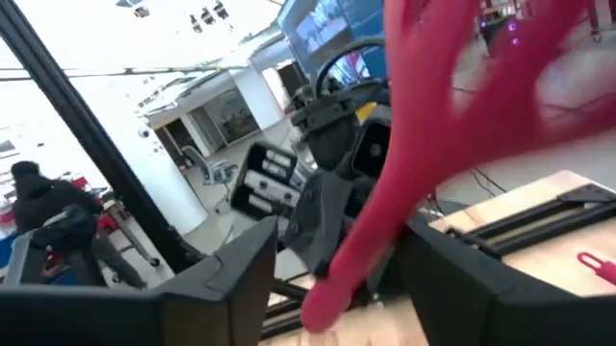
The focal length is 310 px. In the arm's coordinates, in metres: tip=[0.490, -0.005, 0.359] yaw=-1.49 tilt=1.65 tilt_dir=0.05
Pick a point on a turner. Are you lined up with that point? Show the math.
Turner: at (385, 221)
Spot straight below the gripper: below the image
Error right in the image ≈ 0.016 m
Error up in the image ≈ 0.000 m
Image right, in the arm's axes = (cos(yaw), sin(yaw)) = (cos(-1.49), sin(-1.49)) = (0.081, -0.997)
Image up, in the arm's axes = (-sin(yaw), cos(yaw)) = (0.997, 0.081)
Move = error right * image right + error up * image up = 0.016 * (0.081, -0.997) + 0.000 * (0.997, 0.081) = (0.001, -0.016) m
Target = tip + move = (0.490, -0.005) + (0.001, -0.016) = (0.491, -0.021) m
Length of the move = sqrt(0.001^2 + (-0.016)^2) = 0.016 m
Lined up (within 0.02 m)? 0.016 < 0.02, so yes
